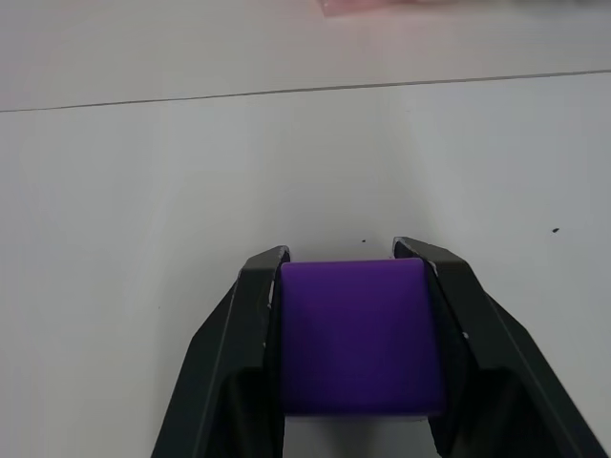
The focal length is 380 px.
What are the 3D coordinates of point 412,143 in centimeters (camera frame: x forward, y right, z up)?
(13.8, 4.0, 3.0)

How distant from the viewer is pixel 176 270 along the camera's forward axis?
113mm

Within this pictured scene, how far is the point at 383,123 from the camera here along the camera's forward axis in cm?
14.3

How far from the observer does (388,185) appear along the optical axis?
128mm

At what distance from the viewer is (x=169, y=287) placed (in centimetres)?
11.0

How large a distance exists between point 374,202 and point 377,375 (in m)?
0.067

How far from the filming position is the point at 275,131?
140 mm

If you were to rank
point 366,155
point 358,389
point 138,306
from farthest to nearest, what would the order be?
point 366,155 → point 138,306 → point 358,389

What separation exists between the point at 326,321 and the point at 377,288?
0.012 meters

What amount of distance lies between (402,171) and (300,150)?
0.037 meters

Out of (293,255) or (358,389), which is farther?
(293,255)

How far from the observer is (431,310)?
71 millimetres

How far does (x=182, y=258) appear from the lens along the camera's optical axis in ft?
0.376

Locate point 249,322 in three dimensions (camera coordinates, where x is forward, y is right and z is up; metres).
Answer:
(0.063, -0.010, -0.017)

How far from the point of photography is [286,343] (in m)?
0.072

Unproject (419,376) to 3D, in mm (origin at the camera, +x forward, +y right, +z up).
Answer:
(67, 21, -27)

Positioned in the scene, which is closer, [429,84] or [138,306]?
[138,306]

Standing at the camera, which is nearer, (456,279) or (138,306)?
(456,279)

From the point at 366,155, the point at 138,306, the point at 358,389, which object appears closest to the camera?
the point at 358,389

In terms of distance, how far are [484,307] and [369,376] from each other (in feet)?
0.077

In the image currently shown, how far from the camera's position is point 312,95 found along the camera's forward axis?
15.2 cm
